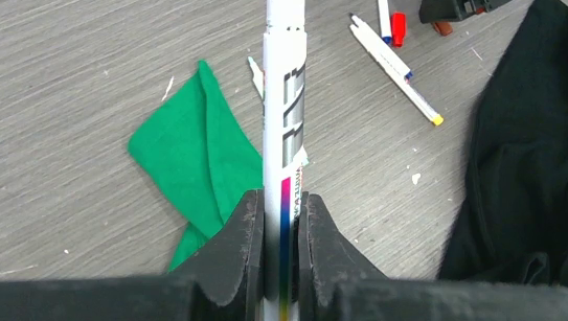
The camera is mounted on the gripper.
Q: Depth check: which is nearer the camera, pixel 524,160 or the white pen at pixel 285,107?
A: the white pen at pixel 285,107
Q: distance pixel 185,32 and the white pen at pixel 285,107
Measure in centimetres.
A: ~34.1 cm
Q: What's the camera's distance to pixel 269,6 (centimetres)?
A: ~9.7 cm
Q: Taking pixel 0,244 as the closer one, how much farther is pixel 543,118 (centimetres)?
A: ~8.6 cm
